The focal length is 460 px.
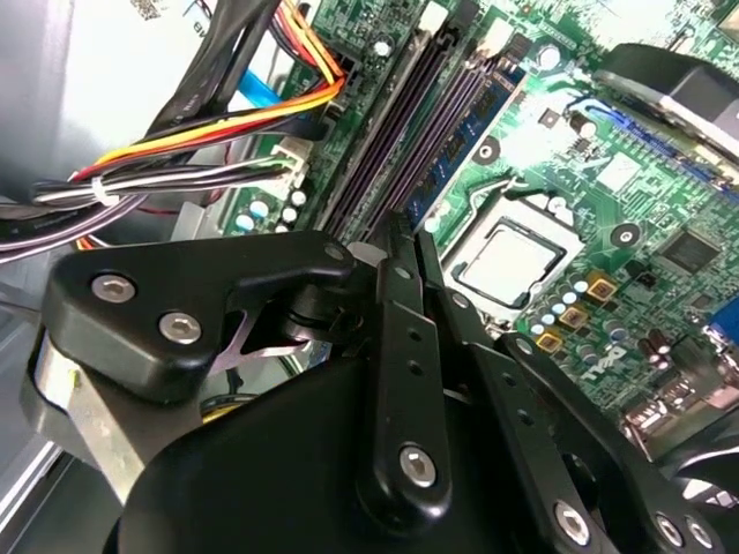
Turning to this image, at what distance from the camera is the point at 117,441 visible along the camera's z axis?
0.067 meters

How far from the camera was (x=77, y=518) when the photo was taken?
0.701 feet

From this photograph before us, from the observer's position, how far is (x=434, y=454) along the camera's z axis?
0.224 feet

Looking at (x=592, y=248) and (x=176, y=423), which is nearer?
(x=176, y=423)

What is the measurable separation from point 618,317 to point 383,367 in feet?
0.603

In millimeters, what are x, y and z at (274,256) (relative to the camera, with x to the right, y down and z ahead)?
(-21, -4, 105)

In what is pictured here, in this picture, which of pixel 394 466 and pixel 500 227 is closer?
pixel 394 466

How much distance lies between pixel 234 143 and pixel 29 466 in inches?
5.88

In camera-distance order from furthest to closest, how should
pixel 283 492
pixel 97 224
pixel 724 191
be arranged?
1. pixel 724 191
2. pixel 97 224
3. pixel 283 492

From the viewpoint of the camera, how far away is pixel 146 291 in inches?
3.04

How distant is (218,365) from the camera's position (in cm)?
9.5

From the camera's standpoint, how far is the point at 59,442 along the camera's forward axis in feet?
0.274

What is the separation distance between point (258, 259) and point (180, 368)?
3.6 cm

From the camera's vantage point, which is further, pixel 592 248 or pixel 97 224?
pixel 592 248

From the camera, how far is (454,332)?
11.4 cm

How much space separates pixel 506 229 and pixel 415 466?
146 mm

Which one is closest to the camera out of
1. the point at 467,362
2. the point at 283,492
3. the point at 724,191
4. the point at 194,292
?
the point at 283,492

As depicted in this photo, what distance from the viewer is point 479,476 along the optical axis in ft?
0.253

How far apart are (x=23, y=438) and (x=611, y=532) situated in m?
0.207

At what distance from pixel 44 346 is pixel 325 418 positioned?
48mm

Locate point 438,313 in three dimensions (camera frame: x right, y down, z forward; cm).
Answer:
(1.9, 1.1, 12.5)

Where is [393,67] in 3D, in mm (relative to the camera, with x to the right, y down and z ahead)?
(9, -72, 160)

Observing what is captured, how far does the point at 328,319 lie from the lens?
4.52 inches
